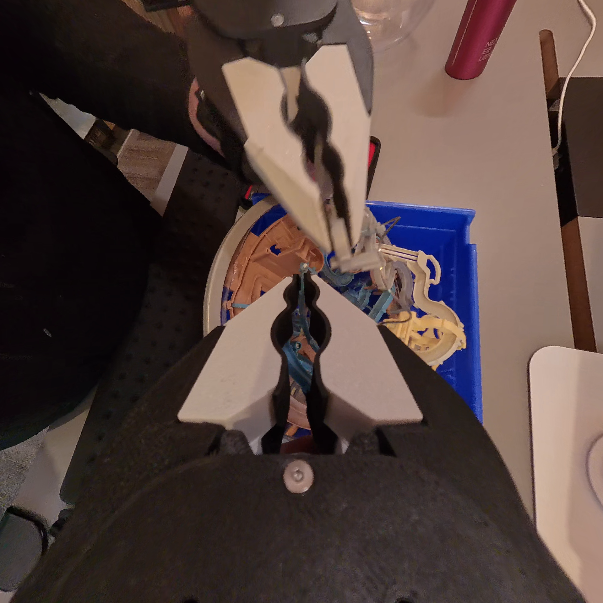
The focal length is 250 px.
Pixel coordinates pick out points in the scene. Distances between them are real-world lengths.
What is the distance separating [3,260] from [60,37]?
200 millimetres

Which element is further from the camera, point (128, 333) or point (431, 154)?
point (431, 154)

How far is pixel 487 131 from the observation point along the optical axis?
1.234 feet

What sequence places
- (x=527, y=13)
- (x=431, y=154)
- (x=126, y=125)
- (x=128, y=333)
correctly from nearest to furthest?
(x=126, y=125) → (x=128, y=333) → (x=431, y=154) → (x=527, y=13)

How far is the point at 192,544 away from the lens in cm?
4.1

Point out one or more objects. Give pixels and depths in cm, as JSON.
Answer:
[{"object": "blue bin", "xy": [457, 228], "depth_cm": 24.2}]

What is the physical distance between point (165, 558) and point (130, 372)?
31.8 centimetres

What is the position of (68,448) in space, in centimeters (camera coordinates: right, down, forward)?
(-27.6, 17.5, 30.0)

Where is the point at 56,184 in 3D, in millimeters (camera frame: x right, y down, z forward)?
(-212, -101, 219)

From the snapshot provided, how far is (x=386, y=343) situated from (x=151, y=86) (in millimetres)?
295

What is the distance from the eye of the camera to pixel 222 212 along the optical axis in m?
0.367

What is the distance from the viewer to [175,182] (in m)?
0.413

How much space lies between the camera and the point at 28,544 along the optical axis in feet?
0.880

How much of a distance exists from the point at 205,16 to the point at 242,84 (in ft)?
0.120

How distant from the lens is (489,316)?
0.293 meters

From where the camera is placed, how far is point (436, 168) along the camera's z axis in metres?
0.366

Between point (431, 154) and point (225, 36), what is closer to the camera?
point (225, 36)

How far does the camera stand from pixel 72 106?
60.98 inches
